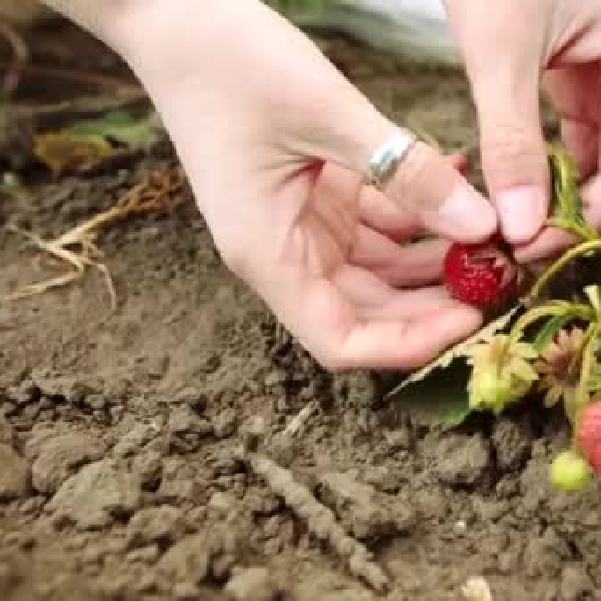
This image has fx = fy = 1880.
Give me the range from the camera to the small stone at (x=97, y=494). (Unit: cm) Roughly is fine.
56 cm.
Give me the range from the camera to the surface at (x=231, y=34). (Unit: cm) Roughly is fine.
58 cm.
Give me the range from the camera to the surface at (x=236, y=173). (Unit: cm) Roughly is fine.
58 cm.
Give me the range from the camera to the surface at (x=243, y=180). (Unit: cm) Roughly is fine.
58 cm.
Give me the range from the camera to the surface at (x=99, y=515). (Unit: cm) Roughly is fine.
56 cm.
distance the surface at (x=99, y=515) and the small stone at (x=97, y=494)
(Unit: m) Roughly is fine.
0.01 m.
